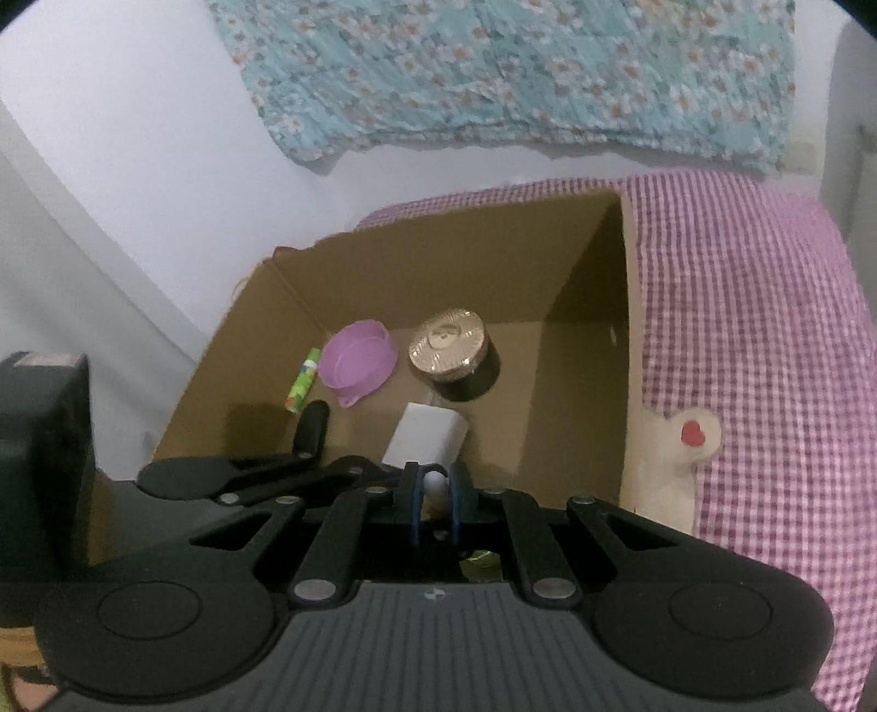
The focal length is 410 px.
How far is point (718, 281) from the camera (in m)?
0.254
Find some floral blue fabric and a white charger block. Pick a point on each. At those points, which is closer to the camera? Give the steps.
Floral blue fabric: pixel (521, 72), depth ≈ 62.8 cm
White charger block: pixel (426, 436), depth ≈ 25.6 cm
Compare the depths: 25.6 < 62.8
Closer to the camera: white charger block
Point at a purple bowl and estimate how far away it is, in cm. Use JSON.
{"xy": [359, 365], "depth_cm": 34.6}
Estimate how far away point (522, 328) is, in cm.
30.7
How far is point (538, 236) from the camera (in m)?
0.238
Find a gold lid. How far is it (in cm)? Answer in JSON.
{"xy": [450, 351], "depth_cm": 26.8}
